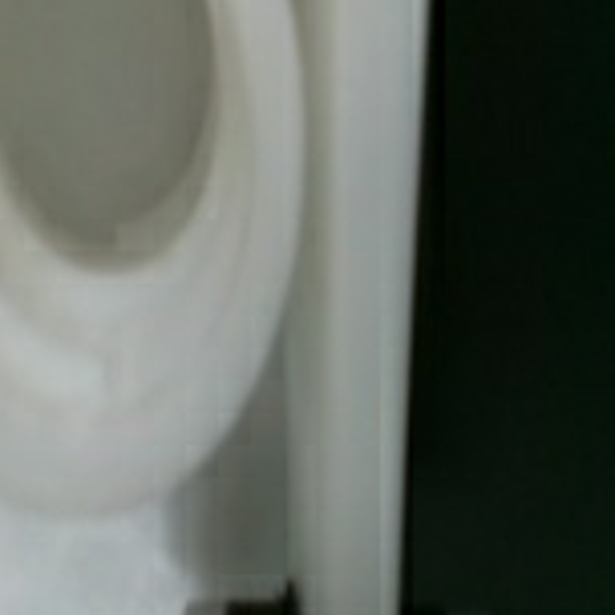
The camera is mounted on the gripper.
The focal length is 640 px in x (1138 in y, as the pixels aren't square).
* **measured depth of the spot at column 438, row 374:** 8.8 cm
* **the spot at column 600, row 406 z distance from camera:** 9.9 cm
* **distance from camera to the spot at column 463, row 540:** 10.0 cm
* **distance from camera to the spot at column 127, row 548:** 7.1 cm
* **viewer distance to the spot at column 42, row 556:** 6.9 cm
